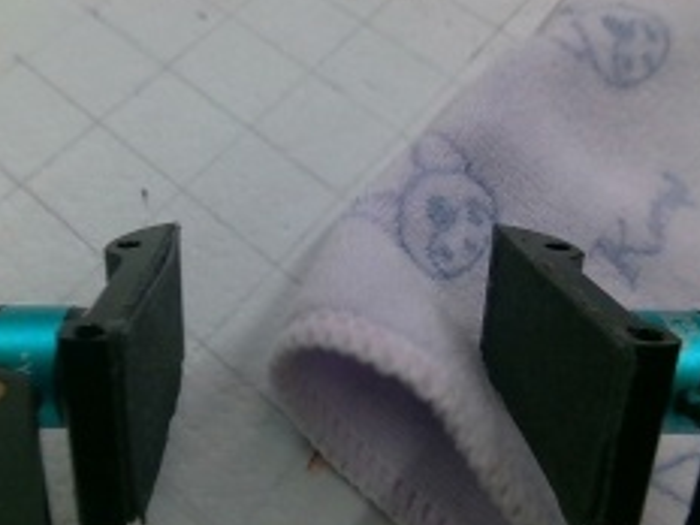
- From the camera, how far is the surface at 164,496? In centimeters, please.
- The depth is 9.9cm.
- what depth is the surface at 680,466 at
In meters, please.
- The camera is 0.097m from the surface at 680,466.
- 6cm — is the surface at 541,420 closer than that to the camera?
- No
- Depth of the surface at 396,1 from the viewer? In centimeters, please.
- The depth is 15.3cm.
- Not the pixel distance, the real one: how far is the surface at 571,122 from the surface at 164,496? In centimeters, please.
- I get 9.8cm.
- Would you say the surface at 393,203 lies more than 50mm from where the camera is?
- Yes
